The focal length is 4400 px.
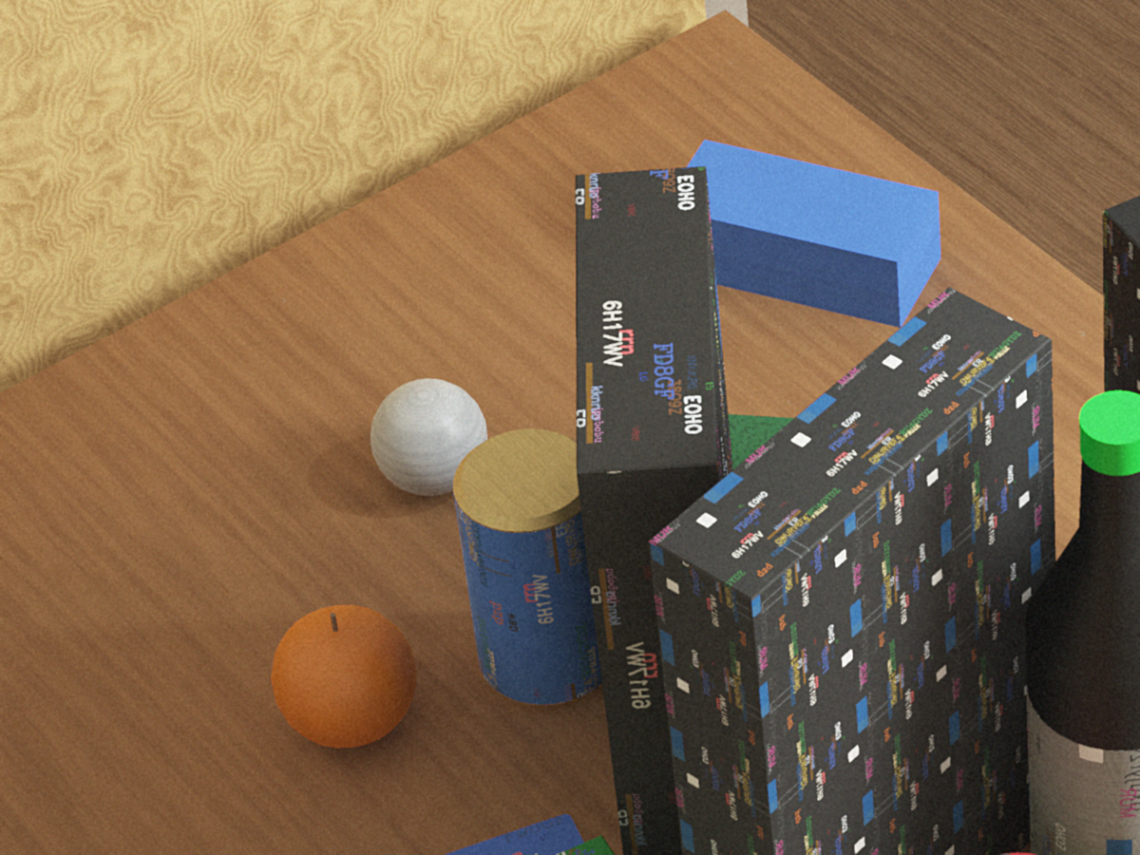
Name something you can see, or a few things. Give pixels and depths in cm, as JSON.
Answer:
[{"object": "box", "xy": [643, 446], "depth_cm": 176.6}, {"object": "ball", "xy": [426, 435], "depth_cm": 210.6}]

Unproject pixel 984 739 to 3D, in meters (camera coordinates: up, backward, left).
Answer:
(-0.133, -1.874, -0.177)

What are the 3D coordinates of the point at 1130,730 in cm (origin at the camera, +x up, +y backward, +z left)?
(-12.2, -177.7, -22.6)

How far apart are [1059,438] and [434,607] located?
316mm

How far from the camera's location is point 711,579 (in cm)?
168.6

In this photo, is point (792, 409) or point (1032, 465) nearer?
point (1032, 465)

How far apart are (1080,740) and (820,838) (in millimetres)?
113

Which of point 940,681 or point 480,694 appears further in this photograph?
point 480,694

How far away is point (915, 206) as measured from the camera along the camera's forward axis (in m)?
2.202

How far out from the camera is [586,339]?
5.958 ft

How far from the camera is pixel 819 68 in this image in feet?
12.578

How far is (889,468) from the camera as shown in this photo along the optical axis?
5.639ft

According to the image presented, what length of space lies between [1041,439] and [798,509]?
0.457 ft

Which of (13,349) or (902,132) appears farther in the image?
(902,132)

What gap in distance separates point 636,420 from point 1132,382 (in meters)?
0.241

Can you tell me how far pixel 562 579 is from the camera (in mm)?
1979

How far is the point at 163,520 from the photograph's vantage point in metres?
2.150

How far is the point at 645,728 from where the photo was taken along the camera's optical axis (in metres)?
1.863
